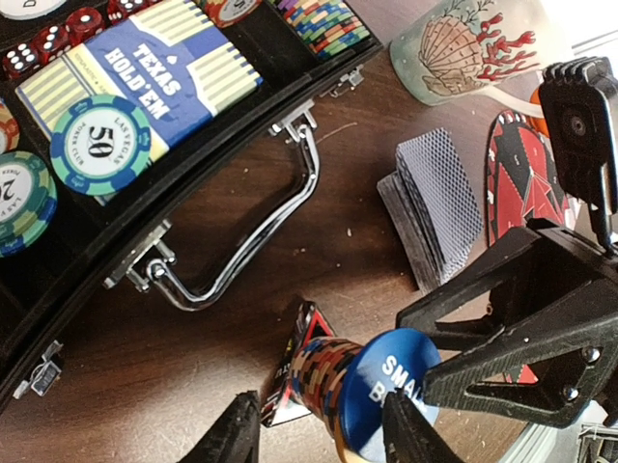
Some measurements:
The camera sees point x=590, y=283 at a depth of 9.2 centimetres.
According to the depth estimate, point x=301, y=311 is 16.7 centimetres from the camera.
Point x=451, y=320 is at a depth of 24.9 centimetres.
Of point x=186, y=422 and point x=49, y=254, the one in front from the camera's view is point x=49, y=254.
